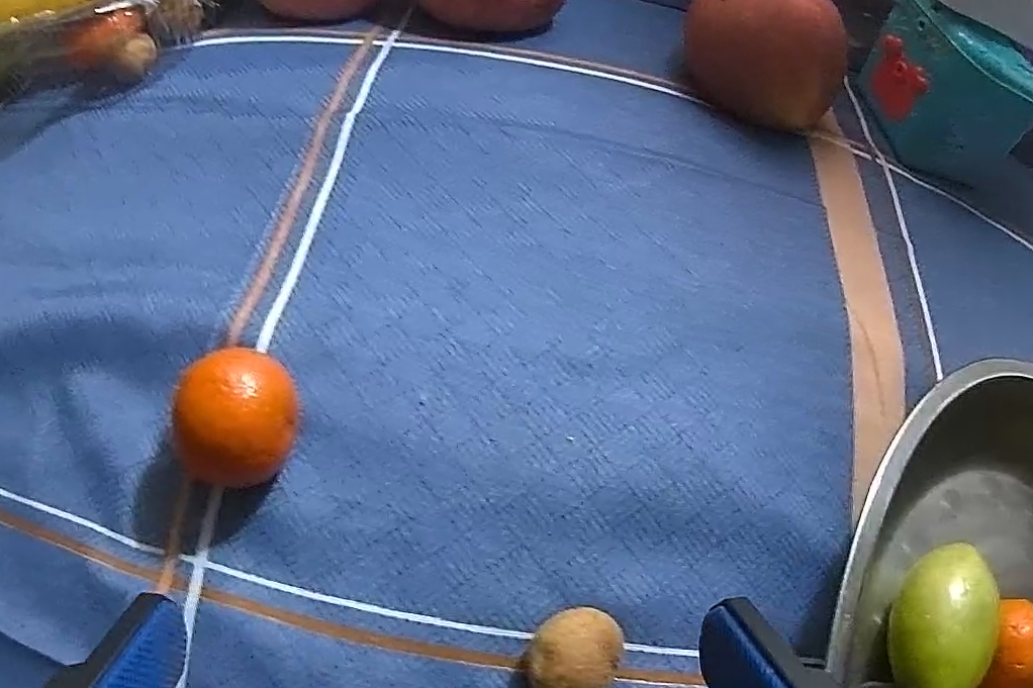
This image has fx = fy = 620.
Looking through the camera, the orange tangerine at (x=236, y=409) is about 14cm away.
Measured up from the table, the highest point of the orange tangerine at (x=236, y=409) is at 3cm.
